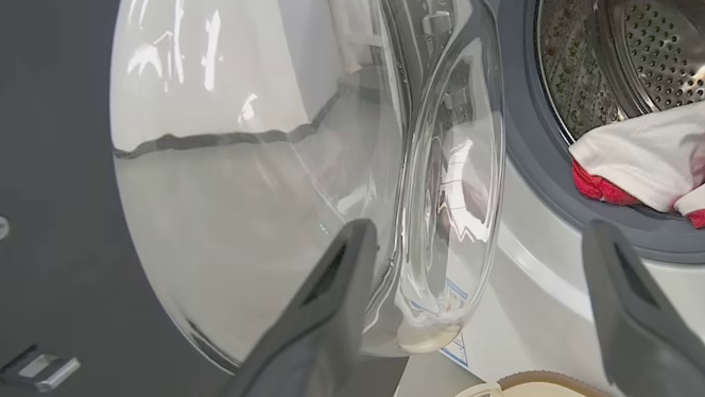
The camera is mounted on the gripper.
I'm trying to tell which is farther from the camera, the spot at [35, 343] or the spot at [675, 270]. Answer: The farther one is the spot at [675, 270].
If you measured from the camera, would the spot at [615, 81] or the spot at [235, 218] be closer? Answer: Pretty sure it's the spot at [235, 218].
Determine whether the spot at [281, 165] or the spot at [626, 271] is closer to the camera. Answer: That's the spot at [626, 271].
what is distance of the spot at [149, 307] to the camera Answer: About 22.2 centimeters from the camera.
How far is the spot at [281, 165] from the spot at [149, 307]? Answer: Looks like 7.6 centimeters.
